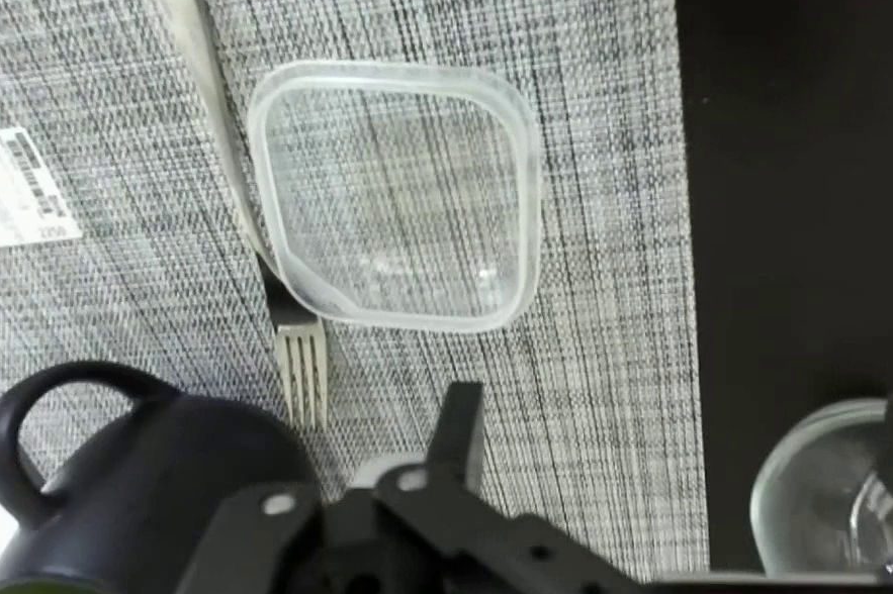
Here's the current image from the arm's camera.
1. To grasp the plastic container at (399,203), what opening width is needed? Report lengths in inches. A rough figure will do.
The real-world width of the plastic container at (399,203) is close to 4 in.
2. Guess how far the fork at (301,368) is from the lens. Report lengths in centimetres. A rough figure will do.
The camera is separated from the fork at (301,368) by 31 cm.
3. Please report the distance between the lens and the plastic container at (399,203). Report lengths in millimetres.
The distance from the camera to the plastic container at (399,203) is 268 mm.
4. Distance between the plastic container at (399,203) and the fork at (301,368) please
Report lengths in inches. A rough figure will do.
In the real scene, the plastic container at (399,203) and the fork at (301,368) are separated by 4 in, point to point.
